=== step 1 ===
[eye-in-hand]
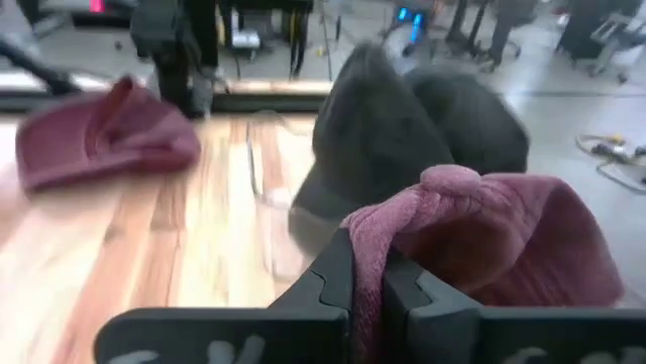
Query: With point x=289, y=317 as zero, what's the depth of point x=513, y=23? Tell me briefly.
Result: By about 12.4 feet.
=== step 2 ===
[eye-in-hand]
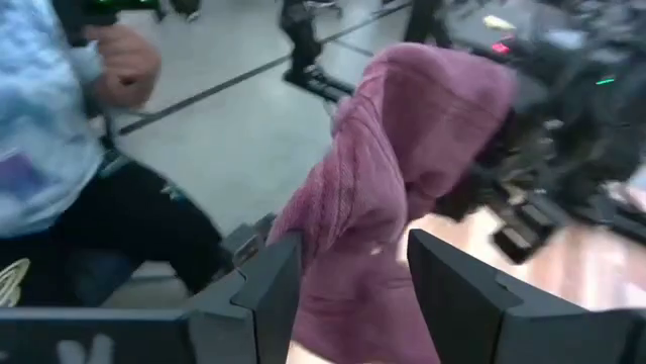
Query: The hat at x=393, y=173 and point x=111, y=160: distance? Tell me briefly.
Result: Around 2.8 feet, point to point.
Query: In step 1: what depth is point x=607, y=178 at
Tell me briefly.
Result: Depth: 7.4 feet.
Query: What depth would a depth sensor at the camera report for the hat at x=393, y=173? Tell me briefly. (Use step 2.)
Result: The camera is 0.4 feet from the hat at x=393, y=173.
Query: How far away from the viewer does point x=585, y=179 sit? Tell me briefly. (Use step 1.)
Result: I'd say 7.2 feet.
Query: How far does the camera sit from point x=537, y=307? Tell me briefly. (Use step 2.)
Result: That's 0.2 feet.
